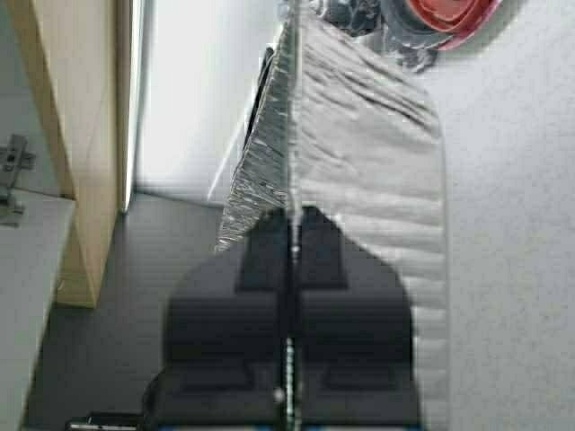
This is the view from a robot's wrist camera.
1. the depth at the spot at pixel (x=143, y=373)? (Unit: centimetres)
115.4 cm.
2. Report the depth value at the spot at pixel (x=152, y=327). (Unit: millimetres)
1214 mm.
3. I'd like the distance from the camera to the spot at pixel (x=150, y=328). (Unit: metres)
1.210 m.
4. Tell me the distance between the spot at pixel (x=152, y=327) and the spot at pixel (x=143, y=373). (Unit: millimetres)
99 mm.
